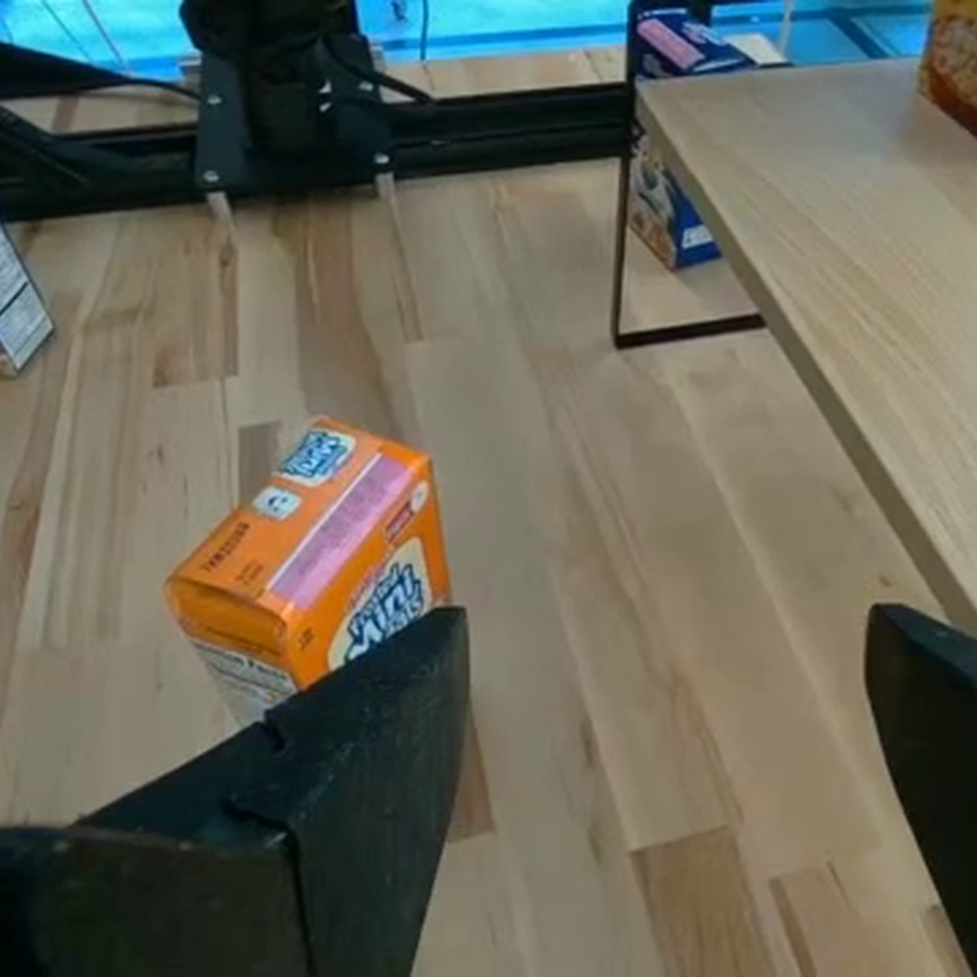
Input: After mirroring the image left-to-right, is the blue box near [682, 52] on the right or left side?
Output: left
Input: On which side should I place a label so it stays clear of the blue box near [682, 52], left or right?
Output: left
